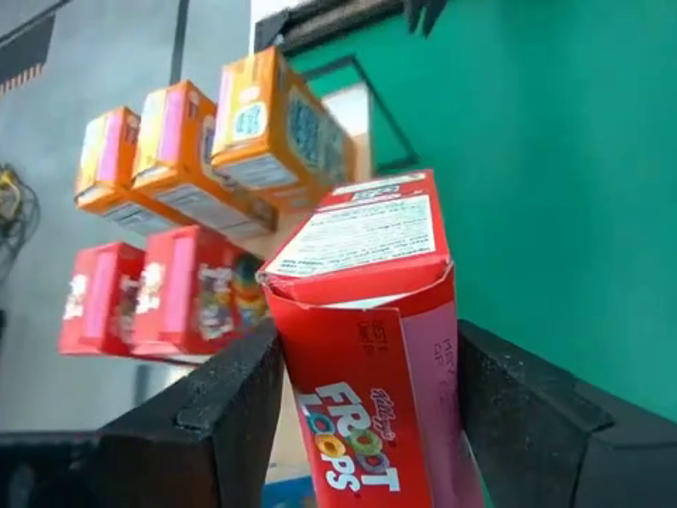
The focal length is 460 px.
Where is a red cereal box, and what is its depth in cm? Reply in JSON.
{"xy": [357, 277], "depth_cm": 8.5}
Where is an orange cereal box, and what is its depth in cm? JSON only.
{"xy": [106, 198], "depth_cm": 32.1}
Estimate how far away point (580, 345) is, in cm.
39.0
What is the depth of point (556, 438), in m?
0.06
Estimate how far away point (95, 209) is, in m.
0.33
